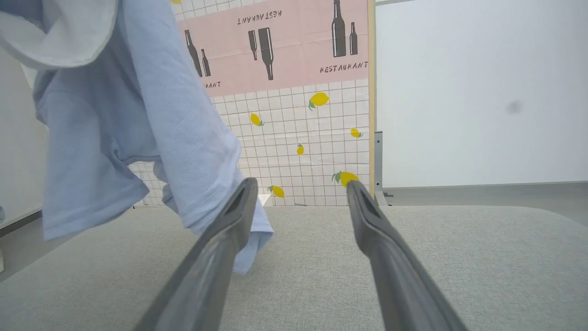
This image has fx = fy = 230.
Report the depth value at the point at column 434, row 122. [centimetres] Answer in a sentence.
The depth is 99.0 cm.
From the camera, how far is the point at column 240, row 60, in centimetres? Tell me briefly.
89.8 cm or so.
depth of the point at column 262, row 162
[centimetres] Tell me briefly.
Maybe 103.2 cm.
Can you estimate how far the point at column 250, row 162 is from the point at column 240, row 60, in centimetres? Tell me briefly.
Somewhere around 43.1 cm.
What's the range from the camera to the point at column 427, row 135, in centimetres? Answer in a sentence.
That's 101.5 cm.
